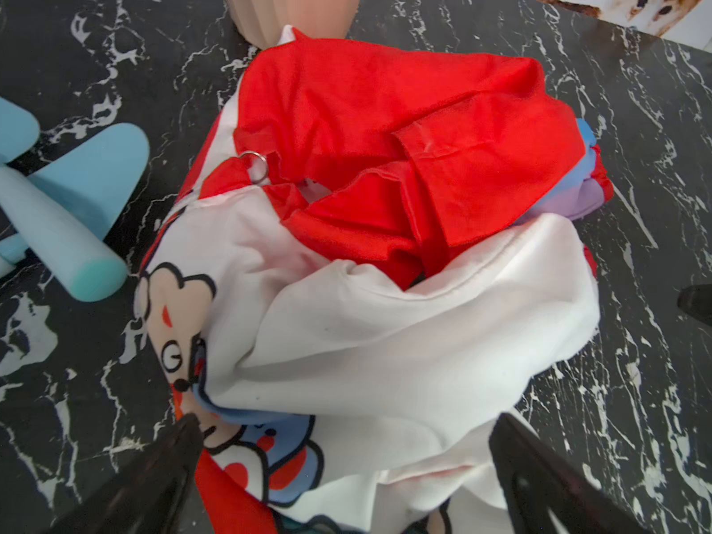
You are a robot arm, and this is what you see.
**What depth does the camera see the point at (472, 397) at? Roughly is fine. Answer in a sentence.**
I'd estimate 15 cm.

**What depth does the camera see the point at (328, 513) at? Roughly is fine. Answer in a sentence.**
I'd estimate 13 cm.

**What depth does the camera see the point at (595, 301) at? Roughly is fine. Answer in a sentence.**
I'd estimate 19 cm.

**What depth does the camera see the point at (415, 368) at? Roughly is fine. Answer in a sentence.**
I'd estimate 15 cm.

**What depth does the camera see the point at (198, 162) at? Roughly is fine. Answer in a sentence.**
I'd estimate 21 cm.

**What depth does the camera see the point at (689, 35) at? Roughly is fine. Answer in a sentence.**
I'd estimate 50 cm.

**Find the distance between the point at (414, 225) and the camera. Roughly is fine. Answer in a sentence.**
It's roughly 17 cm from the lens.

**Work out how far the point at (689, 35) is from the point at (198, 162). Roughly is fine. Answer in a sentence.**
They're about 78 cm apart.

